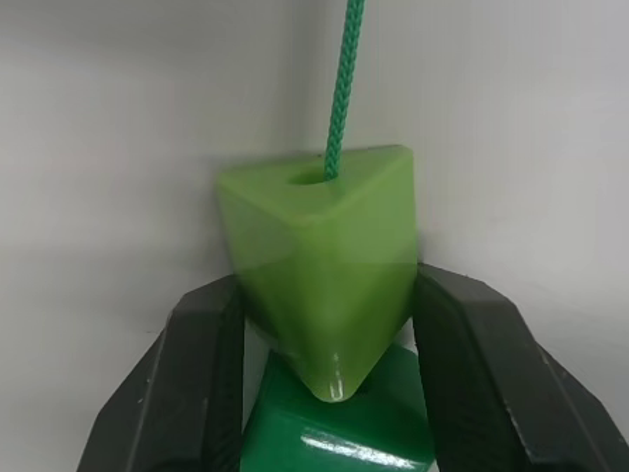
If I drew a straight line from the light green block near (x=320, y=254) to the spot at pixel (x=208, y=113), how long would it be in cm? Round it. 3 centimeters.
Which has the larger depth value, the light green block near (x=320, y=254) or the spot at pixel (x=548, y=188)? The spot at pixel (x=548, y=188).
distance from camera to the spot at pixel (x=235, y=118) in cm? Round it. 9 centimeters.
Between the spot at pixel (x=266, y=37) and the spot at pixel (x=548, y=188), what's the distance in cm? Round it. 5 centimeters.
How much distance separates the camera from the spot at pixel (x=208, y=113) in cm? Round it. 9 centimeters.
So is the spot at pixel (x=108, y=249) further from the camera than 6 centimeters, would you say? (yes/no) Yes.
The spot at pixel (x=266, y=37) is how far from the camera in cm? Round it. 9 centimeters.
